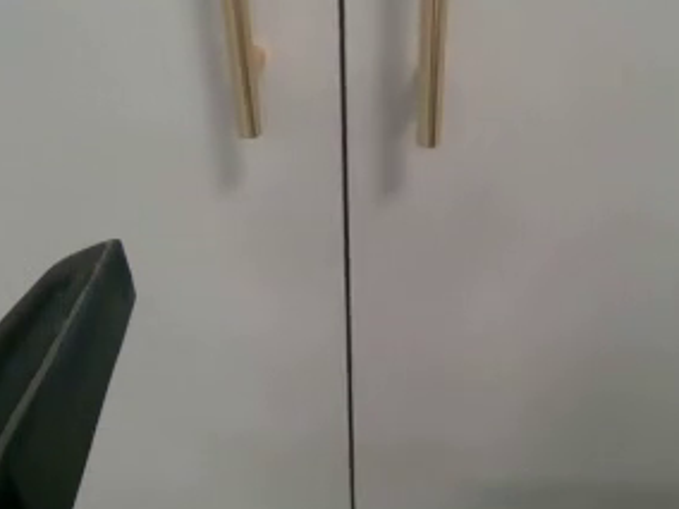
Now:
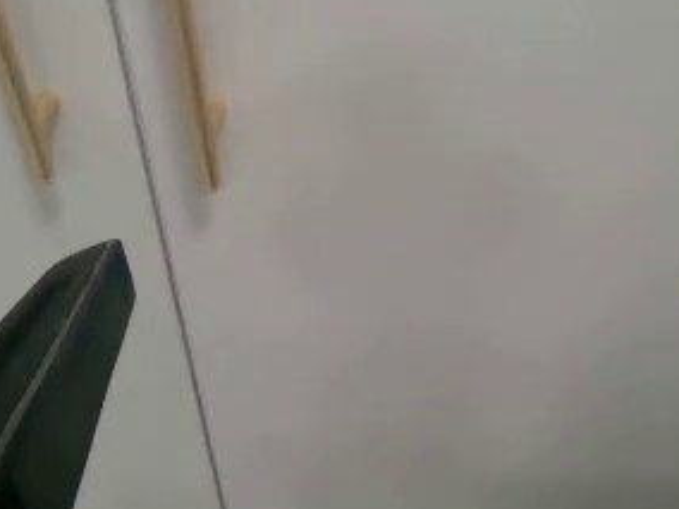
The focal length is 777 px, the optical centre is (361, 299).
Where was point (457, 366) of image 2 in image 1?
[628, 338]
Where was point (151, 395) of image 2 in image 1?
[298, 374]
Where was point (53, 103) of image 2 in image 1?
[260, 56]
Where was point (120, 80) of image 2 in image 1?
[338, 30]
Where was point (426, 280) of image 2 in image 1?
[616, 246]
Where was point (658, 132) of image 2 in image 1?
out of view
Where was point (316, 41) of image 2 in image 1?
out of view
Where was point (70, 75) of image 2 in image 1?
[285, 25]
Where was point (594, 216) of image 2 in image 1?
out of view
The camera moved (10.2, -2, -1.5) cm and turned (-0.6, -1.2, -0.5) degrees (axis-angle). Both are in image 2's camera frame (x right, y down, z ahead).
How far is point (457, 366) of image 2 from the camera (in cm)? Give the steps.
Match in image 1: (628, 338)
Lens distortion: small
Without the rotation = (628, 338) rotated by (0.6, 1.2, 0.5) degrees = (646, 333)
Parallax in x = 646 - 457 = 189 px
Pixels from centre = 646 - 361 = 285 px
Depth = (focal length * move right - pixels from centre * move ahead) / parallax = (777 * 10.2 - 285 * (-1.5)) / 189 = (7925.4 - (-427.5)) / 189 = 8352.9 / 189 = 44.2 cm
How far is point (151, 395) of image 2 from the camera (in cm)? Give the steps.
Match in image 1: (298, 374)
Lens distortion: small
Without the rotation = (298, 374) rotated by (0.6, 1.2, 0.5) degrees = (314, 365)
Parallax in x = 314 - 151 = 163 px
Pixels from centre = 314 - 361 = -47 px
Depth = (focal length * move right - pixels from centre * move ahead) / parallax = (777 * 10.2 - (-47) * (-1.5)) / 163 = (7925.4 - 70.5) / 163 = 7854.9 / 163 = 48.2 cm
